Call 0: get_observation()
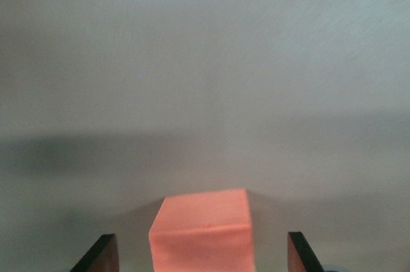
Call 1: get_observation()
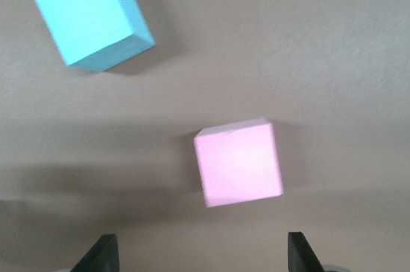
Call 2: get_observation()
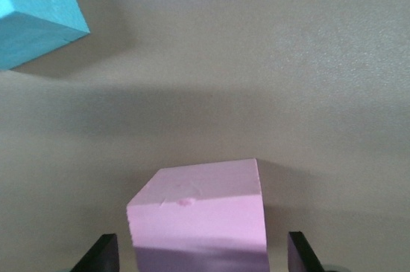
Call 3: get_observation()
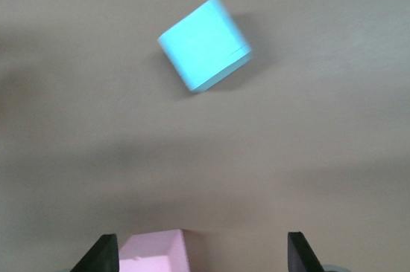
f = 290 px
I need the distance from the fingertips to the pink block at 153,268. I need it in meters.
0.14 m
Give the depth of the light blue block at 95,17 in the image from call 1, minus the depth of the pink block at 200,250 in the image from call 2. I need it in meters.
0.09 m
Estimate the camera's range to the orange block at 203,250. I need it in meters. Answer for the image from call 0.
0.16 m
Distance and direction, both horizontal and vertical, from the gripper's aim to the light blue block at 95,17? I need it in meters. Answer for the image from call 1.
0.08 m left / 0.14 m up
